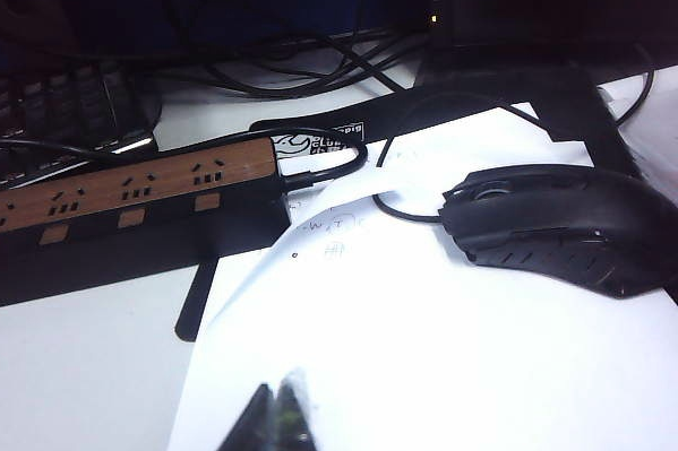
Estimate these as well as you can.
Right now, the power strip seen at (x=112, y=202) is 0.24 metres from the gripper tips.
Right now, the black mouse seen at (x=565, y=227) is 0.19 metres from the gripper tips.
